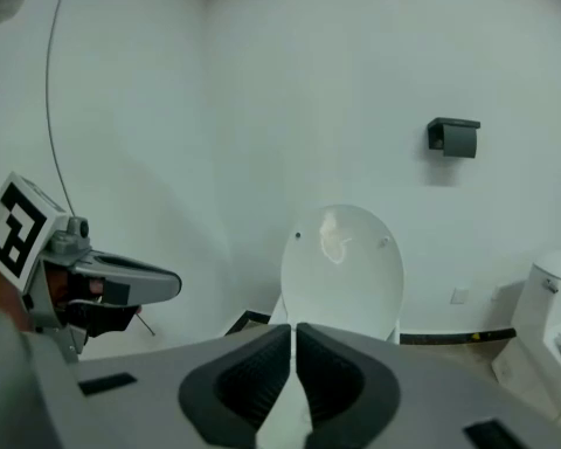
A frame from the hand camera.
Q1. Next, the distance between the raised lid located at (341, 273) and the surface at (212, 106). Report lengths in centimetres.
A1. 102.3 cm.

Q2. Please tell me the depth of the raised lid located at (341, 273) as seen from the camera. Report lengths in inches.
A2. 18.4 in.

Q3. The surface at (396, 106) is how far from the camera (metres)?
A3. 0.523 m.

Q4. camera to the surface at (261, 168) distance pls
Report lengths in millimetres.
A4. 819 mm.

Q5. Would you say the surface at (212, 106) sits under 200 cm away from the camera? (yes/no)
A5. Yes.

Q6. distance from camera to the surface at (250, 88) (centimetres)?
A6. 73.2 cm.

